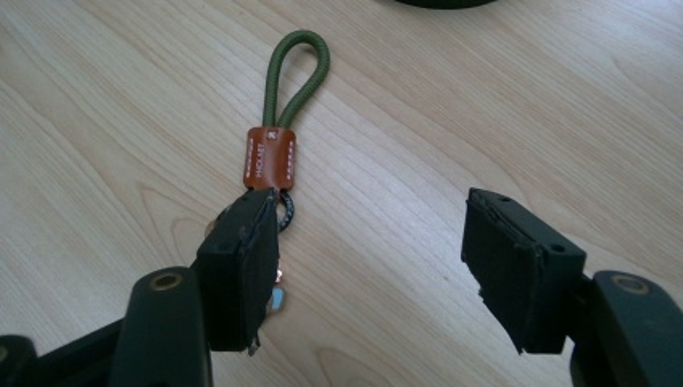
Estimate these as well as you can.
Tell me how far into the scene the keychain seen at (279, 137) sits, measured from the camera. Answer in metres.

About 0.182 m

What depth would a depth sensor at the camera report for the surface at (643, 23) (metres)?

About 0.208 m

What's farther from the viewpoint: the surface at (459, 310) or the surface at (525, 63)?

The surface at (525, 63)

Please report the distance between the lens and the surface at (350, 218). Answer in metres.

About 0.182 m

